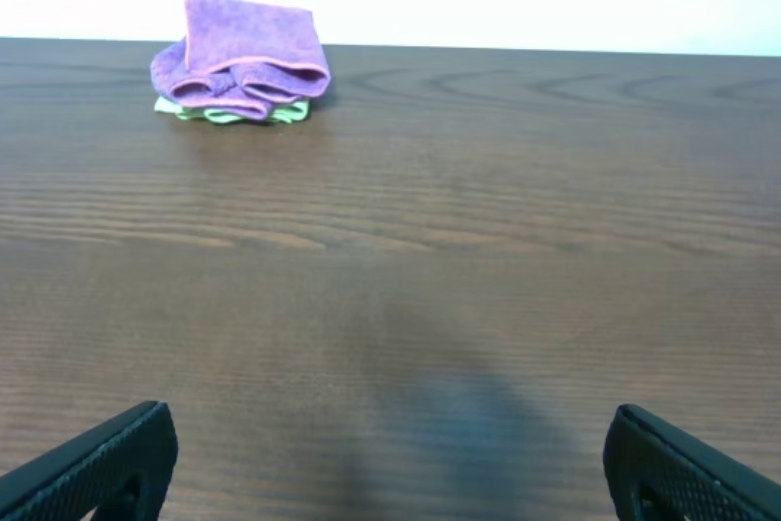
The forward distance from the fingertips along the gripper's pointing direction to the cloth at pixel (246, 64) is 35.5 centimeters.
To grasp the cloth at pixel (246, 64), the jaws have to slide left.
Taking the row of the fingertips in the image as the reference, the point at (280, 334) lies above it.
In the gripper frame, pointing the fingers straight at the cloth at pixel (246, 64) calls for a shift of 11.8 centimeters to the left and 4.8 centimeters up.
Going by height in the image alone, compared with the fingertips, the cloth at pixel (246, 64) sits higher.
